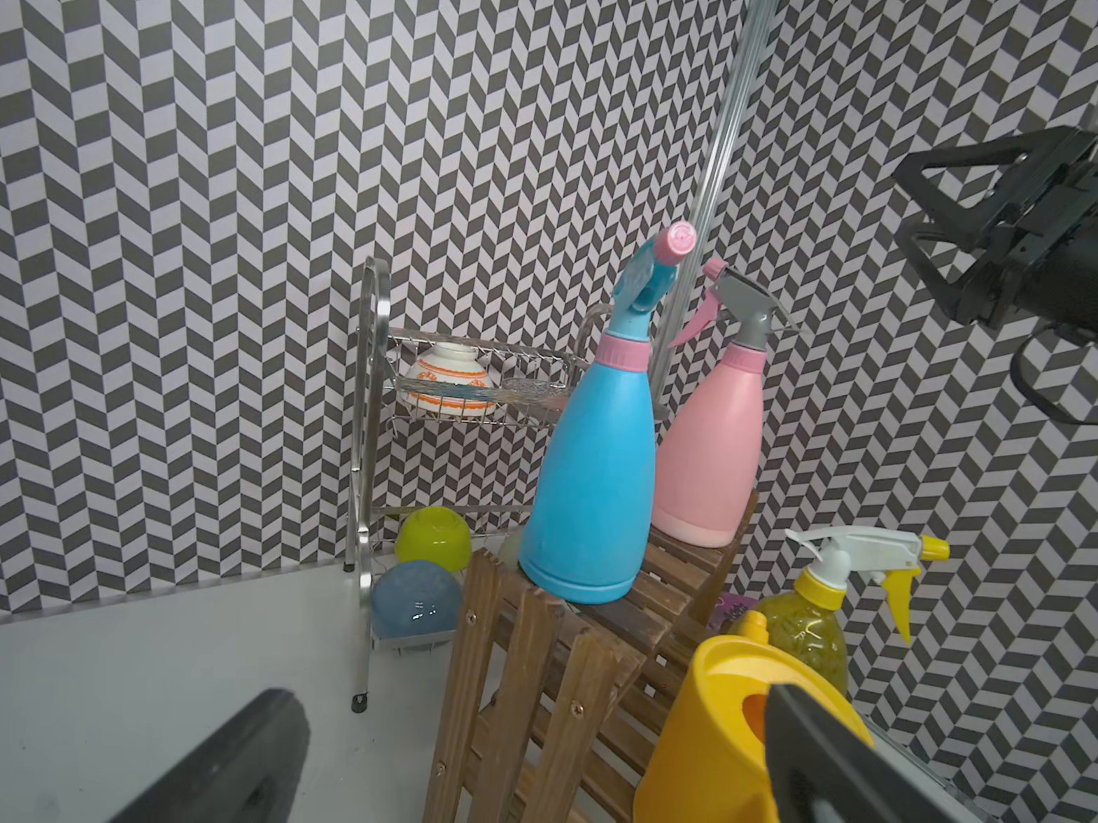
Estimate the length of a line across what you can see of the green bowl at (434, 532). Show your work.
Real size ≈ 10.0 cm
Edges: (400, 530), (470, 544)
Size in pixels = √((470 − 400)² + (544 − 530)²) = 71 px
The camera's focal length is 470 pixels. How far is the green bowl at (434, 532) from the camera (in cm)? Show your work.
Distance = focal length × real size ÷ size in pixels = 470 × 10.0 ÷ 71 = 66.2 cm
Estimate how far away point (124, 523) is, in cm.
55.9
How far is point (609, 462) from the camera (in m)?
0.265
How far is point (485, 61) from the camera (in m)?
0.579
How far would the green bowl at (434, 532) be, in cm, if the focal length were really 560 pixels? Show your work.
Distance = focal length × real size ÷ size in pixels = 560 × 10.0 ÷ 71 = 78.9 cm
